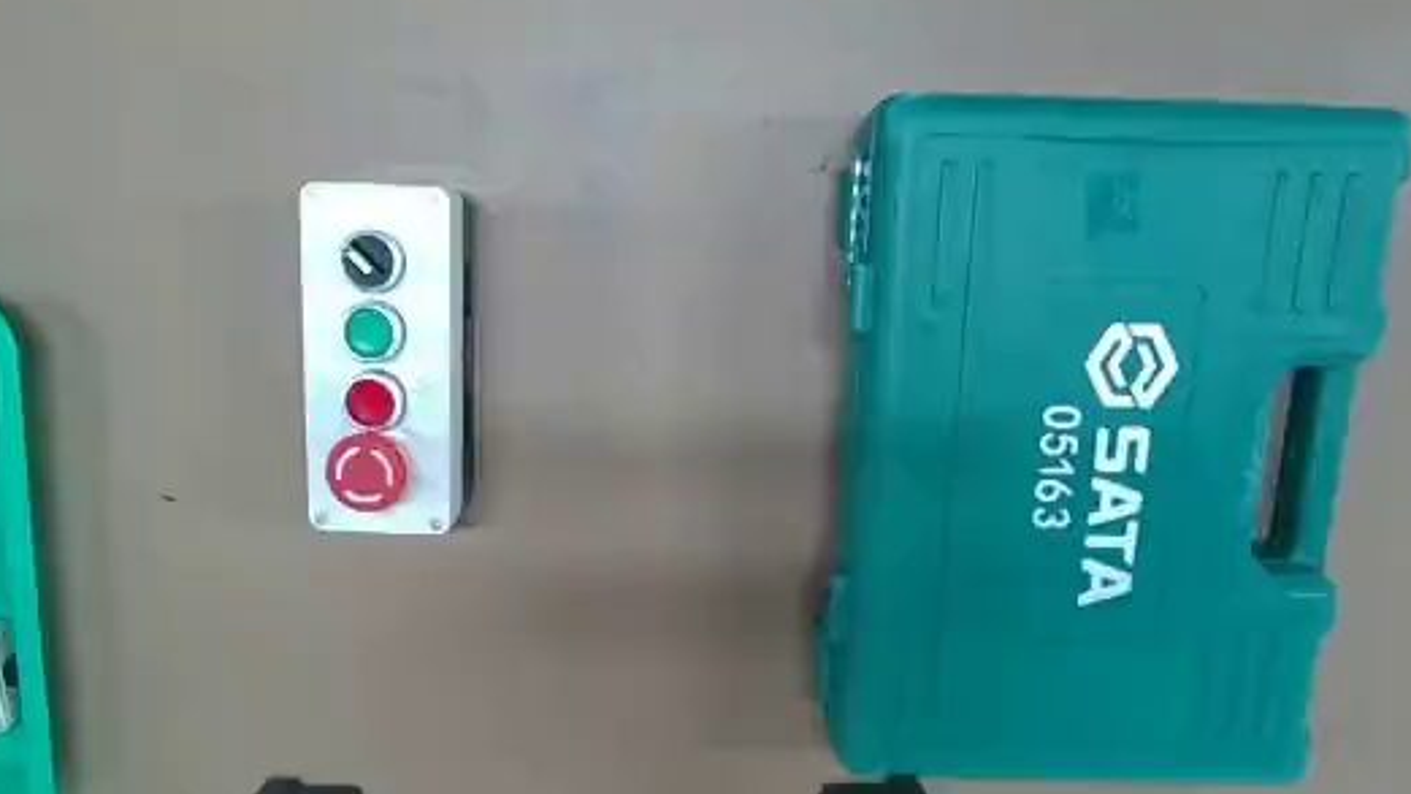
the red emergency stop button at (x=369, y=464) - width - 4 cm
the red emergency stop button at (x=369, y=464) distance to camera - 50 cm
